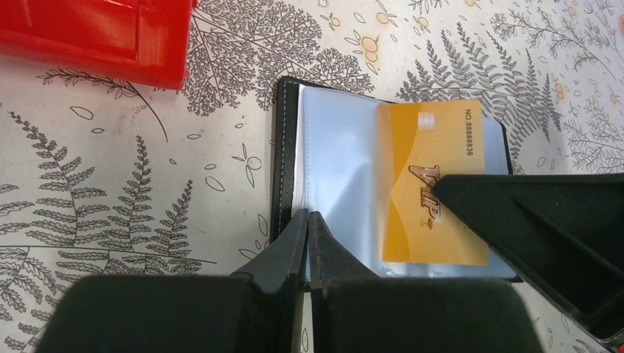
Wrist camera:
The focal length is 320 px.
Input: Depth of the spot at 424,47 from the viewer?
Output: Approx. 20.8 cm
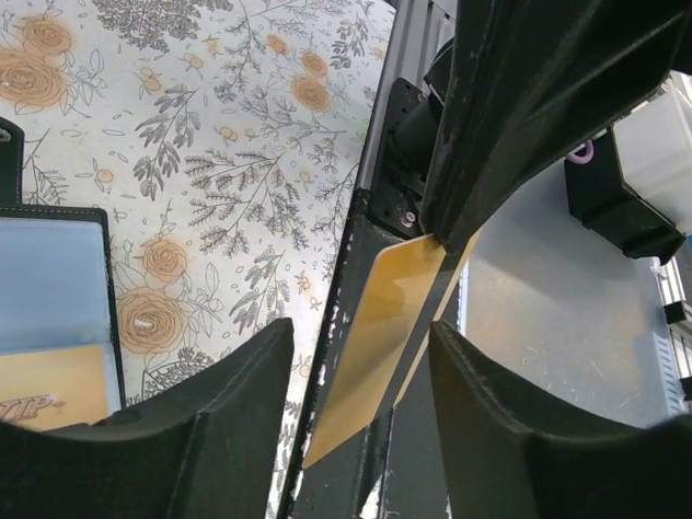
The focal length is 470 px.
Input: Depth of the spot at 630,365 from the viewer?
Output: Approx. 54.1 cm
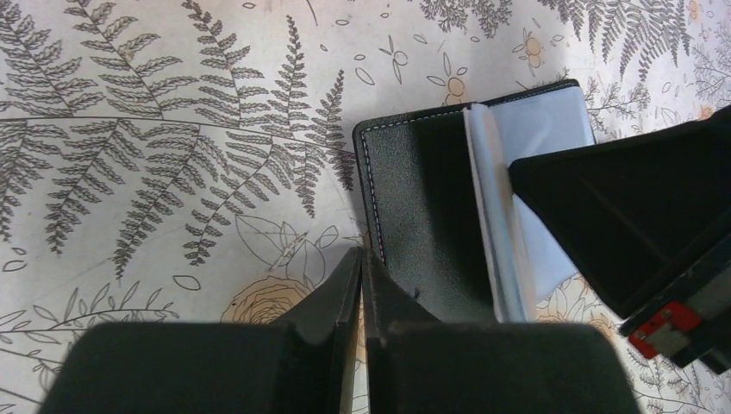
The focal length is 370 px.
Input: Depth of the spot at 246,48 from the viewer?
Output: Approx. 13.6 cm
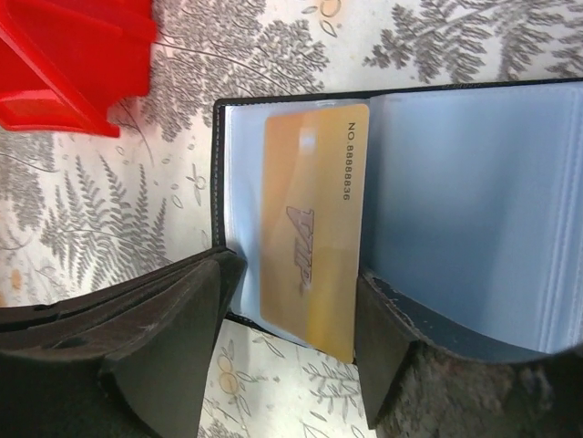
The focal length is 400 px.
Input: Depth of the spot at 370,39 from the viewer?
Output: Approx. 14.5 cm
